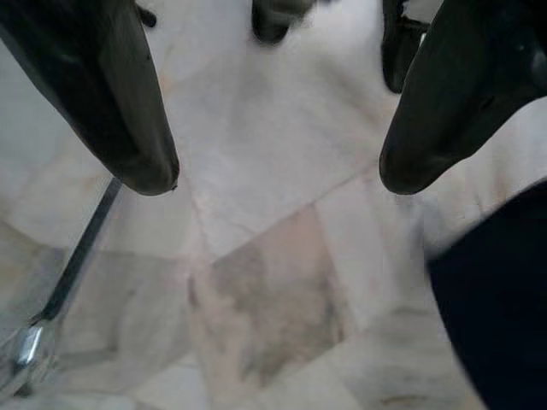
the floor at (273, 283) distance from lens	69.3 centimetres
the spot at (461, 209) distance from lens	70.7 centimetres
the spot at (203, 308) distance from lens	68.8 centimetres
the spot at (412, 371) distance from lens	81.0 centimetres
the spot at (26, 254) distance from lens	62.9 centimetres
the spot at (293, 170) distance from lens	65.5 centimetres
